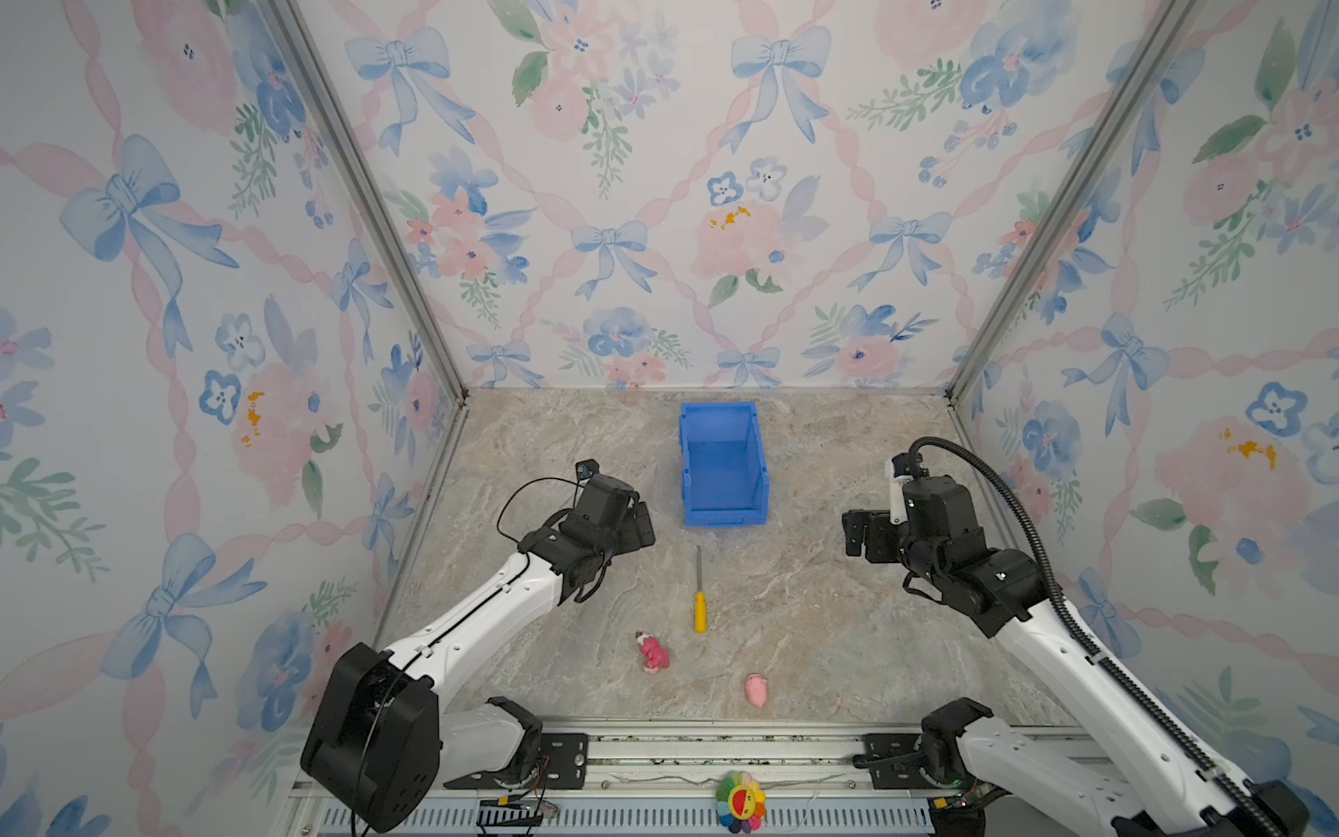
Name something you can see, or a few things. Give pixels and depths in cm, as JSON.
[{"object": "pink pig toy", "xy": [757, 686], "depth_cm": 80.8}, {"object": "pink strawberry toy", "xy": [654, 657], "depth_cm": 81.8}, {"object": "blue plastic bin", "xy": [710, 442], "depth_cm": 112.7}]
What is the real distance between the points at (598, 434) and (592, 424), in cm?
3.2
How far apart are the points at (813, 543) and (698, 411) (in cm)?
33.8
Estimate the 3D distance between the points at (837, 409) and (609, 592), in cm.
65.8
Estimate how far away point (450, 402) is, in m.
1.249
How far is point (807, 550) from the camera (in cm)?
97.2
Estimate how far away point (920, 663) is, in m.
0.847
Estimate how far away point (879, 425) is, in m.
1.167
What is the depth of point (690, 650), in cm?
86.0
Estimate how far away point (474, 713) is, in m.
0.607
